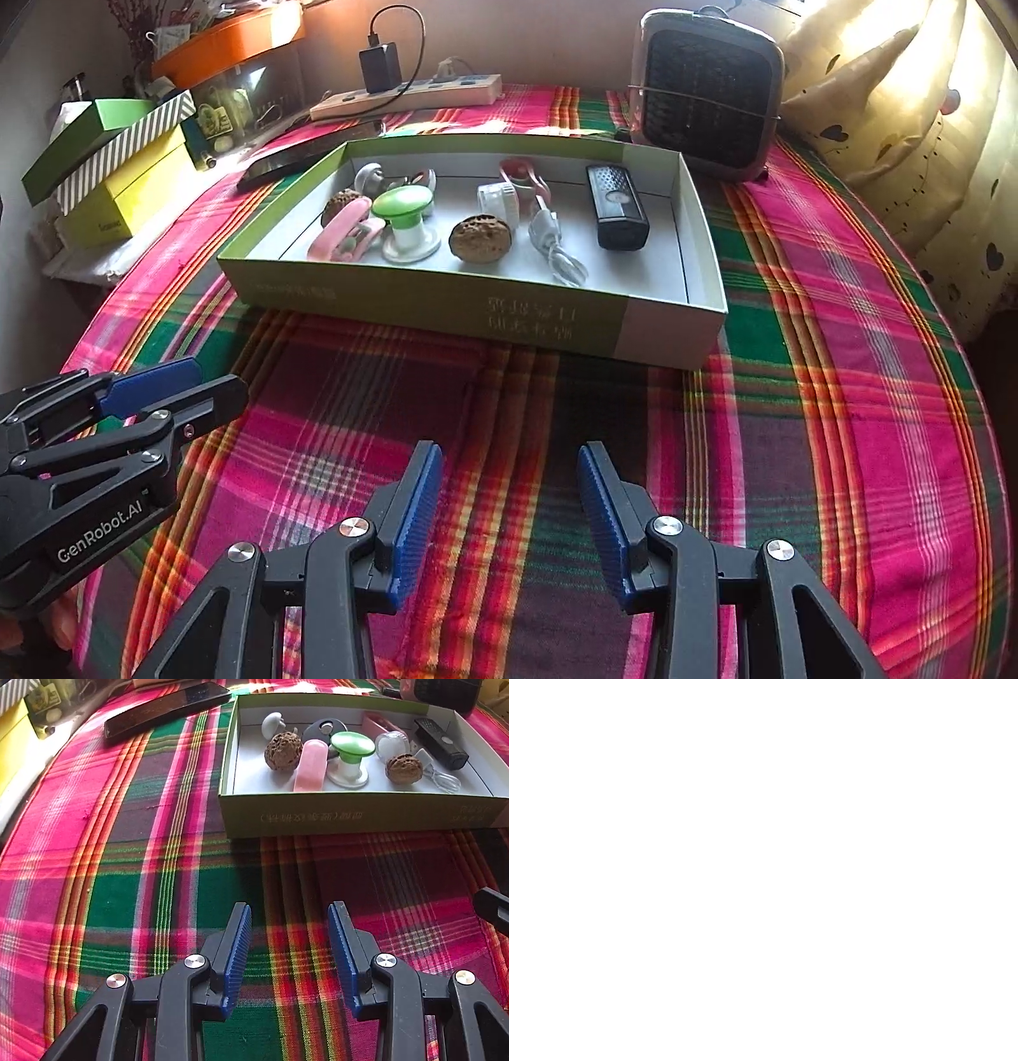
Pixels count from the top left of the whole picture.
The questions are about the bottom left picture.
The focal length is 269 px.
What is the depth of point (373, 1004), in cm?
6.4
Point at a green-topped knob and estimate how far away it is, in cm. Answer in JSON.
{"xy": [352, 750], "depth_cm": 17.2}
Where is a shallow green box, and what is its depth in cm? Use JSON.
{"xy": [376, 817], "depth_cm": 15.4}
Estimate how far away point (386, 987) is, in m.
0.070
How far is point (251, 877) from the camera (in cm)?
14.9
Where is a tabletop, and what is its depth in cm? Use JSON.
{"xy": [123, 876], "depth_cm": 14.5}
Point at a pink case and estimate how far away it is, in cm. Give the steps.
Location: (310, 765)
Opposite edges: (298, 764), (326, 769)
Span in pixels = √((326 − 298)² + (769 − 764)²) = 28 px
Actual span ≈ 1.8 cm
Distance from the camera = focal length × actual span ÷ span in pixels = 269 × 1.8 ÷ 28 = 17.3 cm
